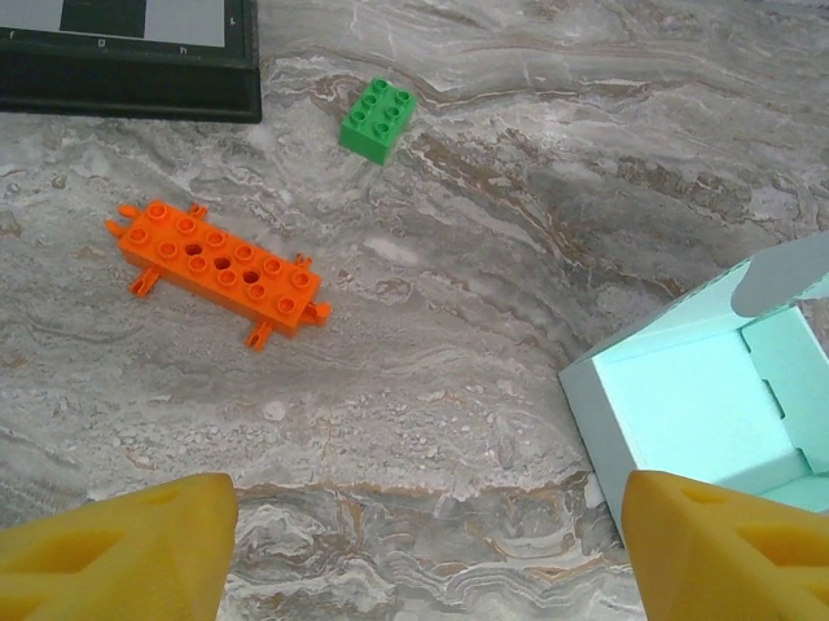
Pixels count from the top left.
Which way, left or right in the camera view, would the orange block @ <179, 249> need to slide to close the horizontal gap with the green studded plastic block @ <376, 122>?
right
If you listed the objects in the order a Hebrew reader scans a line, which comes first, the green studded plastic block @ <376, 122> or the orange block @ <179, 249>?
the green studded plastic block
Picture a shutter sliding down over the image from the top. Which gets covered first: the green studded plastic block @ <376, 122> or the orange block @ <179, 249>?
the green studded plastic block
